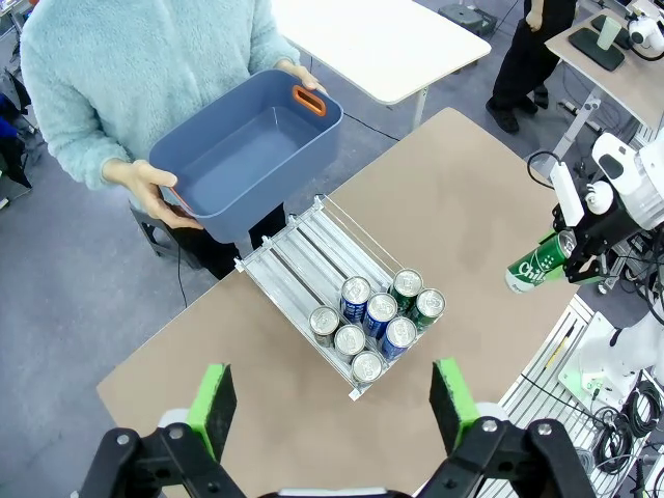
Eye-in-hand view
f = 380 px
depth of the spot at pixel (225, 25)
Use feet. -> Approx. 1.8 ft.
Work out how far the spot at pixel (120, 324) is from the spot at pixel (225, 25). Use feet. -> Approx. 5.1 ft.
Looking at this photo, what's the depth of the spot at pixel (589, 160) in feet? -> Approx. 6.9 ft.
I want the depth gap: how far behind the spot at pixel (270, 39) is the spot at pixel (120, 324) in feet? -> Approx. 3.0 ft.
Tell me how far into the scene the spot at pixel (514, 139) sits, measured from the camera. Use feet. -> Approx. 7.1 ft.
What's the range from the camera to the spot at pixel (39, 390) in feet? -> Approx. 4.6 ft.
